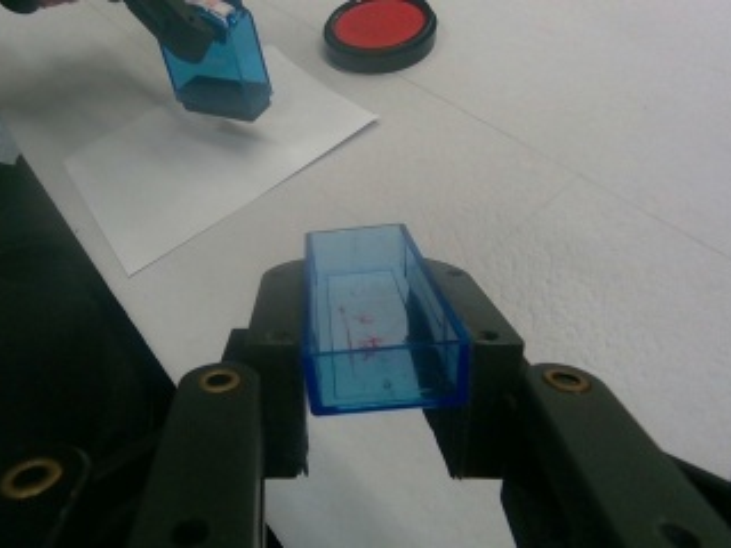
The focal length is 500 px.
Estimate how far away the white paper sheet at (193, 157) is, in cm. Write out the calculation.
Real size ≈ 14.8 cm
Edge pixels: (96, 218), (315, 83)
Apparent size = sqrt((315 - 96)^2 + (218 - 83)^2) = 257 px
Depth = focal length * real size / apparent size = 500 * 14.8 / 257 = 28.8 cm
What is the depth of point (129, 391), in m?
0.225
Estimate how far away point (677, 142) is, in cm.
23.4
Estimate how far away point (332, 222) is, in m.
0.236
